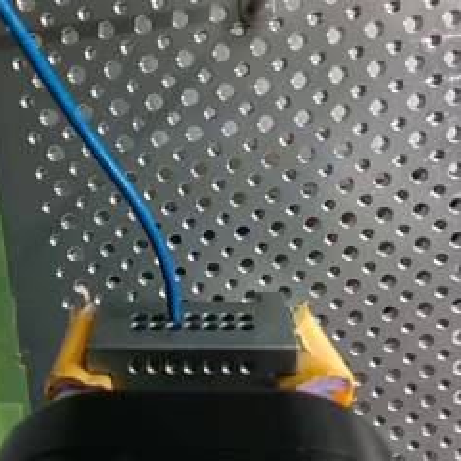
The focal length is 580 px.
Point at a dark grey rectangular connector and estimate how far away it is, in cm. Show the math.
Pixel: (229, 348)
Edges: (88, 349), (295, 339)
Size in pixels = √((295 - 88)² + (349 - 339)²) = 207 px
Physical size ≈ 4.1 cm
Distance = focal length × physical size / size in pixels = 580 × 4.1 / 207 = 11.5 cm
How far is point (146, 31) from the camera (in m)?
0.31
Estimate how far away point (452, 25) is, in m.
0.30
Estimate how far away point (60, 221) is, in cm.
33.9
